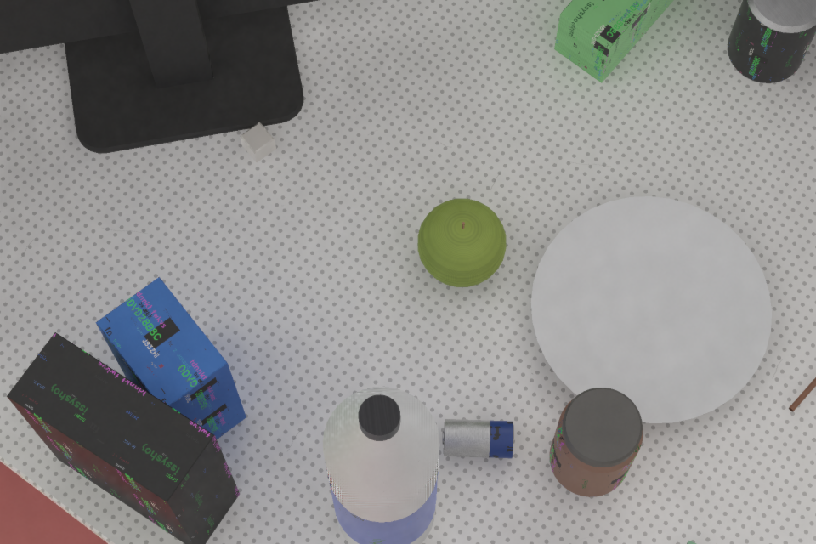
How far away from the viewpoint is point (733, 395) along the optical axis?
147.8cm

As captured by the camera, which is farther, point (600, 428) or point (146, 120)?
point (146, 120)

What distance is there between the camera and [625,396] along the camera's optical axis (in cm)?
138.2

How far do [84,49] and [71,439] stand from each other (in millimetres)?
483

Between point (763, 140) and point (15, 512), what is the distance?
116.4 centimetres

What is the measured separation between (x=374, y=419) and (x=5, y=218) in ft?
1.802

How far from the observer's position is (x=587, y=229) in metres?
1.539

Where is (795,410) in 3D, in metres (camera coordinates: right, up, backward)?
(0.349, -0.124, -1.497)

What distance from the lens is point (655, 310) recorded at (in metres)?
1.526

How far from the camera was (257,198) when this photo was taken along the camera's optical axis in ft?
5.151

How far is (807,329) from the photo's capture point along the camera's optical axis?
152.4 centimetres

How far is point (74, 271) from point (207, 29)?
274 millimetres

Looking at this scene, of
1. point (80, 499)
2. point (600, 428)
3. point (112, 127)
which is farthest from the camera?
point (112, 127)

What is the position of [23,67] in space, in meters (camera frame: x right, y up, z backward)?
(-0.375, 0.199, -1.619)

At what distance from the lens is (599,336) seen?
1.518 metres

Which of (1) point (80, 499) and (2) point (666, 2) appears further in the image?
(2) point (666, 2)

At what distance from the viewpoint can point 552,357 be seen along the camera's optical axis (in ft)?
4.897
